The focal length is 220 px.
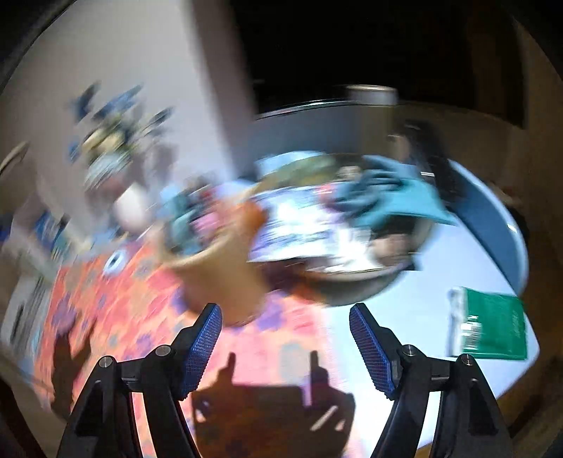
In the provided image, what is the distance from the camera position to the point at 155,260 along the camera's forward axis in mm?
366

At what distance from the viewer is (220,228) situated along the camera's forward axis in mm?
182

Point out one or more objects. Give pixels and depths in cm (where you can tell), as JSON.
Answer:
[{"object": "bowl", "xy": [351, 292], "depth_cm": 25.6}, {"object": "blue cloth", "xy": [397, 201], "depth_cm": 20.0}, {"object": "green packet", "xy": [492, 324]}]

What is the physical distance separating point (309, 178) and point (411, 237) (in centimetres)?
25.1

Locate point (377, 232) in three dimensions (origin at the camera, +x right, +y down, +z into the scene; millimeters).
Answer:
(100, -19, 220)

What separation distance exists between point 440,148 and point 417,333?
1.016 feet

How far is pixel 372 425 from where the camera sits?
0.14 meters

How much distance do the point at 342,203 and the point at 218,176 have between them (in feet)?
1.27

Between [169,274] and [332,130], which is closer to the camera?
[169,274]

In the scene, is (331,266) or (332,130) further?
(332,130)

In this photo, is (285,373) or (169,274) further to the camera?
(169,274)

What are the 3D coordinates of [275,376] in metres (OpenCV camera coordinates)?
(-0.009, 0.130, 0.198)

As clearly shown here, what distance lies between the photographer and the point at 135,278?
344 millimetres

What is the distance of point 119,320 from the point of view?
0.921 ft

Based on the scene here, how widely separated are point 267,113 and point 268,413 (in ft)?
1.46

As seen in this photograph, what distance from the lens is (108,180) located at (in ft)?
1.06

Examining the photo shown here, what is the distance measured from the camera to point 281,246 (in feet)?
0.73

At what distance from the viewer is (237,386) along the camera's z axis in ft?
0.64
